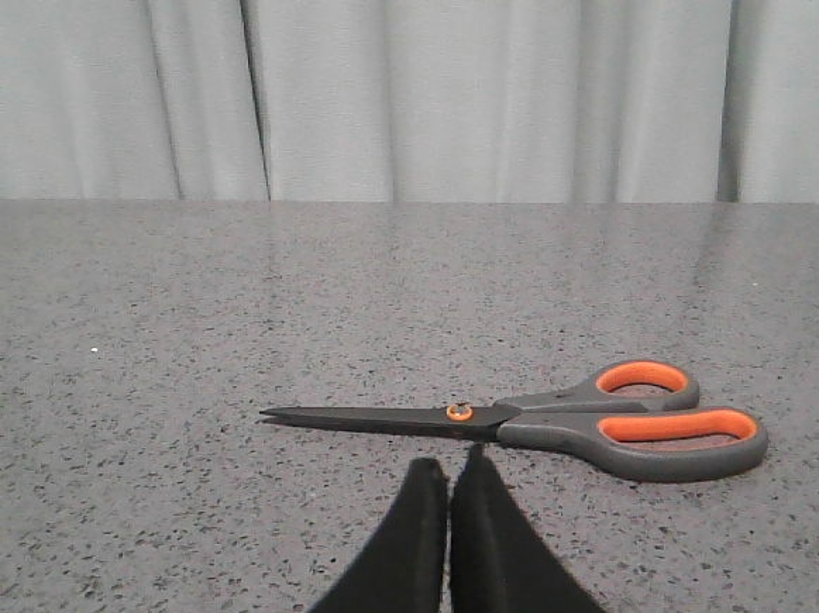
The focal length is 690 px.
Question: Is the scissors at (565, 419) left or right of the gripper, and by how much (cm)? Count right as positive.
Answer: +4.7

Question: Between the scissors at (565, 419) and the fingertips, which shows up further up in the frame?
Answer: the scissors at (565, 419)

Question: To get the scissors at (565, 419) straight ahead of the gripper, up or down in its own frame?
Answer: down

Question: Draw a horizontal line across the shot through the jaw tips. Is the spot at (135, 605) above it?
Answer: no

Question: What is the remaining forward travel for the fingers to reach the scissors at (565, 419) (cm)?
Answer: 14.5

